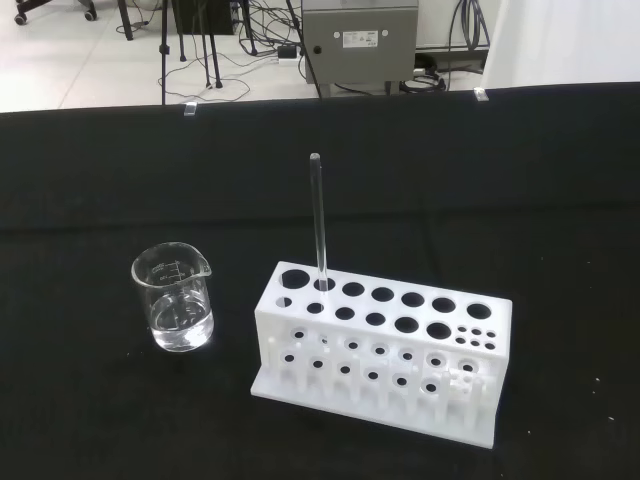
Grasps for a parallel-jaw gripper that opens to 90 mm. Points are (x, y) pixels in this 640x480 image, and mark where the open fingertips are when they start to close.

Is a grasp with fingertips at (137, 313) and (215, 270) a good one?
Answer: Yes

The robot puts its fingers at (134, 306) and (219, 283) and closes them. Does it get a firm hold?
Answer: Yes

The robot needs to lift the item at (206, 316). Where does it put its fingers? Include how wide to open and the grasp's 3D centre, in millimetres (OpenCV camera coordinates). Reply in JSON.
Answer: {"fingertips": [[127, 295], [217, 271]], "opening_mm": 90, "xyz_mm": [-150, 43, 617]}

